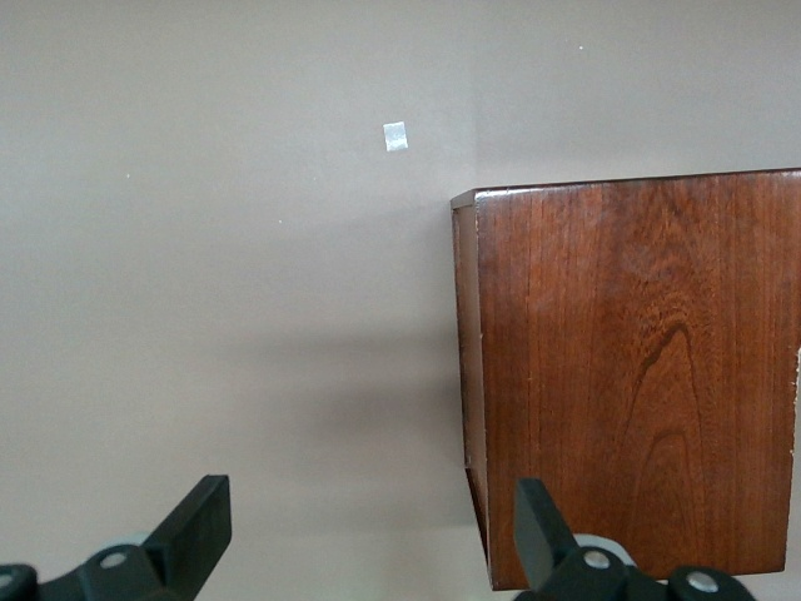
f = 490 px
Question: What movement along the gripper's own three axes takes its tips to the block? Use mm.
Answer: Expressed in the hand's own frame, the displacement to the block is 185 millimeters right, 40 millimeters up and 215 millimeters forward.

